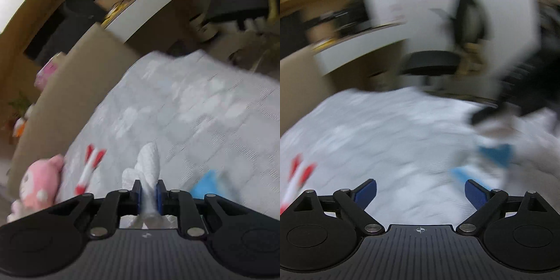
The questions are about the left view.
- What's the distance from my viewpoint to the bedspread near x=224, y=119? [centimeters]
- Approx. 24.9 centimeters
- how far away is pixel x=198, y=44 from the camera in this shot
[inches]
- Approx. 53.0 inches
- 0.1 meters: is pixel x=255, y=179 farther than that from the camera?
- Yep
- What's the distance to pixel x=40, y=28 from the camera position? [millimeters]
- Approx. 999 millimeters
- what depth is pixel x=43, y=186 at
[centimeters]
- Approx. 67.3 centimeters
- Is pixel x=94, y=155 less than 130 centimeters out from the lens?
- Yep
